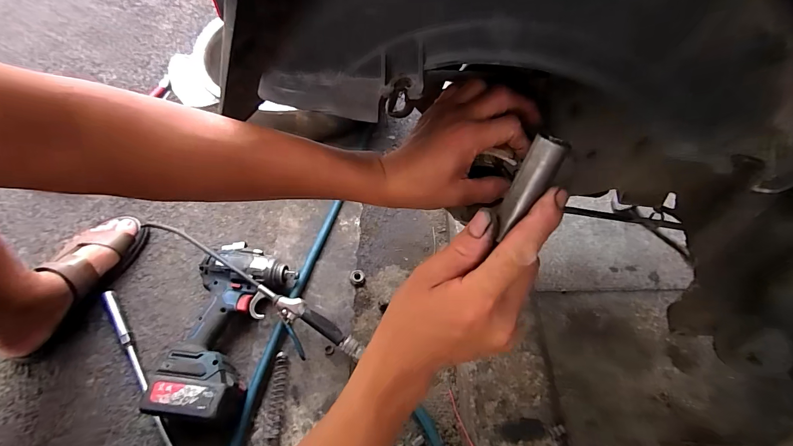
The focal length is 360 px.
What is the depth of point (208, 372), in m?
0.519
